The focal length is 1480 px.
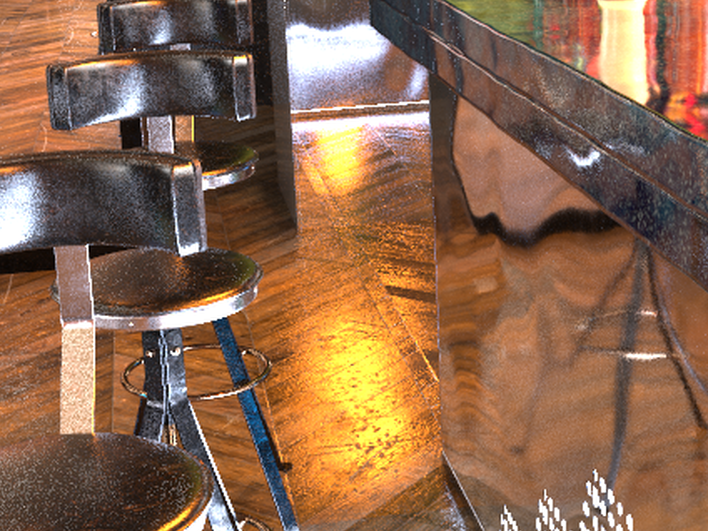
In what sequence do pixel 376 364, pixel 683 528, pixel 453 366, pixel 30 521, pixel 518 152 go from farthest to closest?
pixel 376 364 → pixel 453 366 → pixel 518 152 → pixel 683 528 → pixel 30 521

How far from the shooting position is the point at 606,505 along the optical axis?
2.17 meters

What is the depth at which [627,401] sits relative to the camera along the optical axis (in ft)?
6.63

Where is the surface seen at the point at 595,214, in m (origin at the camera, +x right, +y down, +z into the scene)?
(0.34, -0.07, 2.08)

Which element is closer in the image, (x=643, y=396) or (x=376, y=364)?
(x=643, y=396)

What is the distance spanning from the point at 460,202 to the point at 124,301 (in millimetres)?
1030

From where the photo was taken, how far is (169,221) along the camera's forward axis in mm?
1624

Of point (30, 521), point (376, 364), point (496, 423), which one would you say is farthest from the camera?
point (376, 364)

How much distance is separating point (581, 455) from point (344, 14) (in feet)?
10.6

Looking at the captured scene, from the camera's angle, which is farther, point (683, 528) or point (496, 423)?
point (496, 423)

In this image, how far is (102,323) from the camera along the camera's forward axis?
2148 mm

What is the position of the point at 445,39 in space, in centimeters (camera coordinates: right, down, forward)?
(15, -37, 242)

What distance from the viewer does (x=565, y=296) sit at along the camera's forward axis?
228 cm

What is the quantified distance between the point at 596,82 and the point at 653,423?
51cm

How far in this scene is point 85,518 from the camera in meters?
1.47

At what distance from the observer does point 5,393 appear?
4038 mm

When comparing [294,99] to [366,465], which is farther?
[294,99]

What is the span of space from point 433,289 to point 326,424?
1.09m

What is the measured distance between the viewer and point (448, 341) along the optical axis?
3.26 m

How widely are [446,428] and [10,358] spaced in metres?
1.52

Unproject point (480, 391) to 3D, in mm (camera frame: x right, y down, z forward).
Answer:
(252, 250, 2977)

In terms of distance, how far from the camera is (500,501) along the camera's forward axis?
9.48 feet

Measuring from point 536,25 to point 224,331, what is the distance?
49.1 inches
